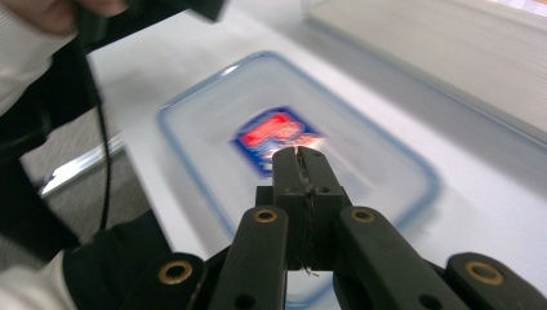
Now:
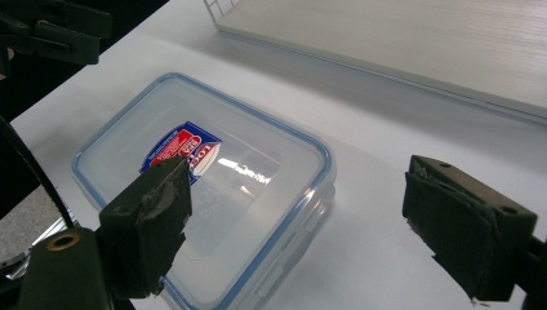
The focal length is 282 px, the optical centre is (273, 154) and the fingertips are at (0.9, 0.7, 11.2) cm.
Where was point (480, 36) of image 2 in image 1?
out of view
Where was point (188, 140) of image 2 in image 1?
[285, 125]
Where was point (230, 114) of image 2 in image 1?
[331, 110]
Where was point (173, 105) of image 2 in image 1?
[269, 85]
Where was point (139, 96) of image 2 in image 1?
[233, 66]
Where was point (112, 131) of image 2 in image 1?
[203, 93]
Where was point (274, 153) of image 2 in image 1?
[376, 162]
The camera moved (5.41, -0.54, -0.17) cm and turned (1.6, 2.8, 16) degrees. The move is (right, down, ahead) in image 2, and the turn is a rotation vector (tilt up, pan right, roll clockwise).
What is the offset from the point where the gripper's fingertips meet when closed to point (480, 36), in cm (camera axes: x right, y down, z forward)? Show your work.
Match in image 1: out of view, so can't triangulate
Depth by eye ≈ 25.5 cm
Right of the camera ≈ 19.0 cm
Down from the camera ≈ -10.8 cm
Offset = (right, down, depth) − fingertips = (19.0, -10.8, 25.5) − (0.9, 0.7, 11.2) = (18.1, -11.5, 14.3) cm
Between the fingers? no
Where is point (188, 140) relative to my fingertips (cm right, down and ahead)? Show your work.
Match in image 1: (285, 125)
Lens distortion: small
Without the rotation = (285, 125) rotated by (-1.6, -2.8, -16) degrees = (264, 133)
Disparity in x = 264 − 188 = 76 px
Pixels from centre = 264 − 273 = -9 px
Depth = (focal length × move right − pixels from centre × move ahead) / disparity = (282 × 5.41 − (-9) × (-0.17)) / 76 = (1525.62 − 1.53) / 76 = 1524.09 / 76 = 20.1 cm
Right of the camera = (x − centre x) × depth / focal length = (188 − 273) × 20.1 / 282 = -6.1 cm
Down from the camera = (y − centre y) × depth / focal length = (140 − 154) × 20.1 / 282 = -1.0 cm
Offset = (right, down, depth) − fingertips = (-6.1, -1.0, 20.1) − (0.9, 0.7, 11.2) = (-7.0, -1.7, 8.9) cm
Between the fingers? no
